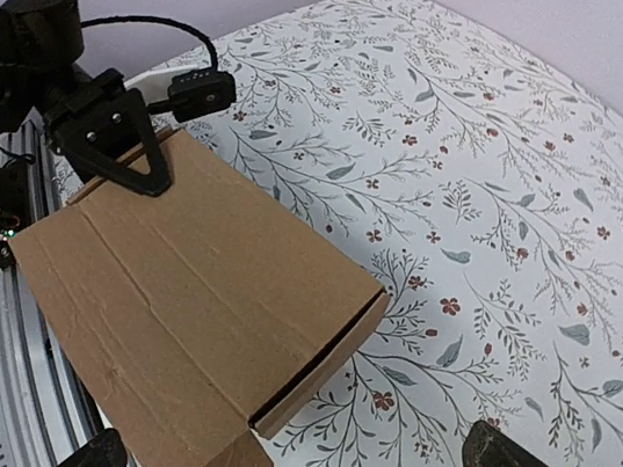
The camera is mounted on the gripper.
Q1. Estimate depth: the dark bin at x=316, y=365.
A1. Dark bin not found.

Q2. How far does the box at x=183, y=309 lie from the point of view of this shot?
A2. 18.7 cm.

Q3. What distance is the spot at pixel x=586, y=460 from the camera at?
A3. 22.3 cm.

